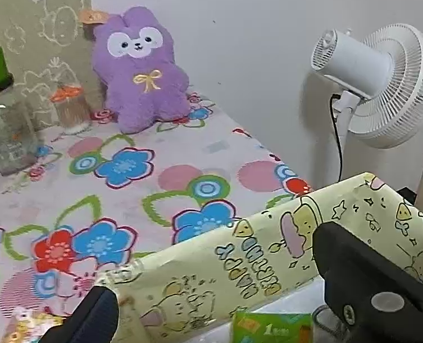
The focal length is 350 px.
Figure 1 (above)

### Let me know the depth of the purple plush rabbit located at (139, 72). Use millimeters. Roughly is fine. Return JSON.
{"result_mm": 509}

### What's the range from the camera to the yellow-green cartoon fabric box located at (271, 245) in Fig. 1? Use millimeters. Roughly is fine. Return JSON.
{"result_mm": 211}

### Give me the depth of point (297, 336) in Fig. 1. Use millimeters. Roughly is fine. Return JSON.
{"result_mm": 198}

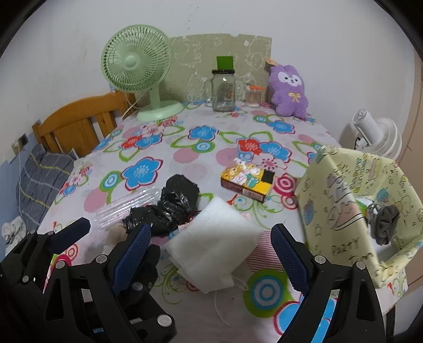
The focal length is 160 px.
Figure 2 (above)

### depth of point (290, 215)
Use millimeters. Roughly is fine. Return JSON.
{"result_mm": 206}

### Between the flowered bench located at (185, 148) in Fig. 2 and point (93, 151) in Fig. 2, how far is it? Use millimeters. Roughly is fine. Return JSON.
{"result_mm": 286}

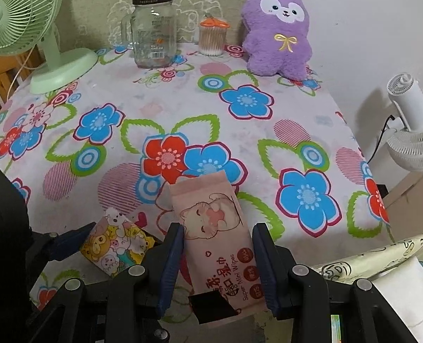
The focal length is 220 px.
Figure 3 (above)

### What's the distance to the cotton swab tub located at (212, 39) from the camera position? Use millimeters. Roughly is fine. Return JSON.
{"result_mm": 374}

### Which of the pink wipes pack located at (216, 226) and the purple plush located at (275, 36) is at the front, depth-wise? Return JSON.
{"result": "pink wipes pack"}

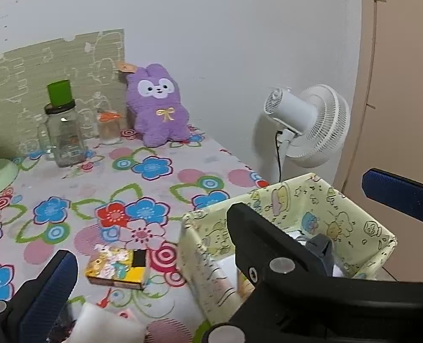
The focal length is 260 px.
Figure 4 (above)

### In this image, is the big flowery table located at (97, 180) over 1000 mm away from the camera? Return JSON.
{"result": false}

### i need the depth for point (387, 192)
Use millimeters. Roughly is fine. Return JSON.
{"result_mm": 128}

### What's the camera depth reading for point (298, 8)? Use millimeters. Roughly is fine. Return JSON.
{"result_mm": 794}

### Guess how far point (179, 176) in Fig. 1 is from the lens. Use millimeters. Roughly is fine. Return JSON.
{"result_mm": 417}

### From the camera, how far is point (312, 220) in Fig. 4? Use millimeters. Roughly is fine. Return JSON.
{"result_mm": 338}

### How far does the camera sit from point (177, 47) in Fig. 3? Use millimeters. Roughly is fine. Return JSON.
{"result_mm": 423}

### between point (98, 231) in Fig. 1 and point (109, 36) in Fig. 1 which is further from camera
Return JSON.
{"result": "point (109, 36) in Fig. 1"}

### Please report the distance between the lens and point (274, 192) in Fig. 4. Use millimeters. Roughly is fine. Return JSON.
{"result_mm": 306}

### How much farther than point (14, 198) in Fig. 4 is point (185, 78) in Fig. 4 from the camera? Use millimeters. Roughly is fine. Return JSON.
{"result_mm": 314}

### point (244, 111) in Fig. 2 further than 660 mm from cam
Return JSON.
{"result": false}

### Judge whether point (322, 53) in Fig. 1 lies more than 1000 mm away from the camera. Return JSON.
{"result": false}

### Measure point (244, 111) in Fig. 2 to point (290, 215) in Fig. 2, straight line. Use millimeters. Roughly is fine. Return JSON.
{"result_mm": 398}

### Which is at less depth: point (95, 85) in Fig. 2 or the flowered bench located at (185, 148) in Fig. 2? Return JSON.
{"result": "flowered bench located at (185, 148) in Fig. 2"}

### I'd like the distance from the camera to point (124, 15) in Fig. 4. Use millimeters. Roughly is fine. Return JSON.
{"result_mm": 552}

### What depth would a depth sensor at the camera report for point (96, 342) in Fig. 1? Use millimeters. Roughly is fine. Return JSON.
{"result_mm": 95}

